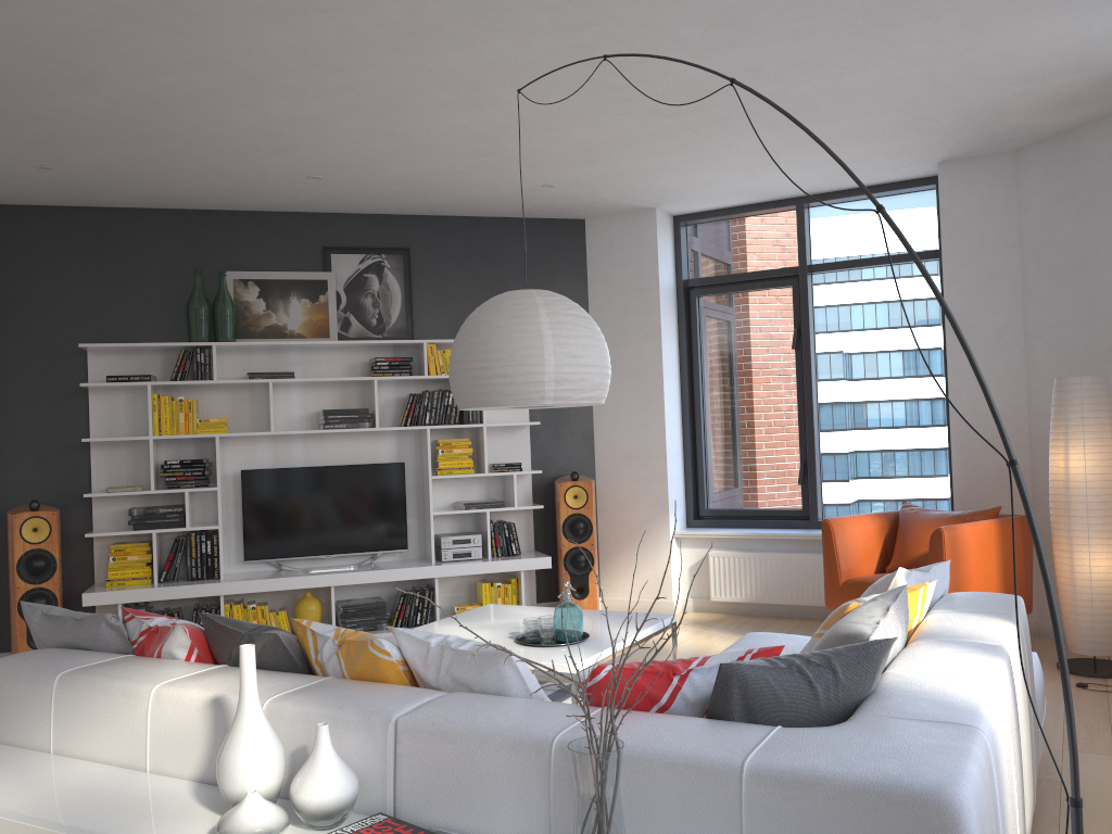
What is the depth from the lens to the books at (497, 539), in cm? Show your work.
Edge pixels: (496, 521), (498, 557)
True size across the view: about 25.7 cm
Size in pixels = sqrt((498 - 496)^2 + (557 - 521)^2) = 36 px
Focal length: about 960 px
Depth = focal length * true size / size in pixels = 960 * 25.7 / 36 = 685.3 cm
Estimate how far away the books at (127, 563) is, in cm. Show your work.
Edge pixels: (109, 563), (152, 561)
True size across the view: about 28.2 cm
Size in pixels = sqrt((152 - 109)^2 + (563 - 561)^2) = 43 px
Depth = focal length * true size / size in pixels = 960 * 28.2 / 43 = 629.6 cm
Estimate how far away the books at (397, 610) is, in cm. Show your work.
Edge pixels: (403, 590), (394, 626)
True size across the view: about 25.4 cm
Size in pixels = sqrt((403 - 394)^2 + (626 - 590)^2) = 37 px
Depth = focal length * true size / size in pixels = 960 * 25.4 / 37 = 659.0 cm
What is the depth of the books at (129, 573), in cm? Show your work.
Edge pixels: (107, 573), (152, 571)
True size across the view: about 29.4 cm
Size in pixels = sqrt((152 - 107)^2 + (573 - 571)^2) = 45 px
Depth = focal length * true size / size in pixels = 960 * 29.4 / 45 = 627.2 cm
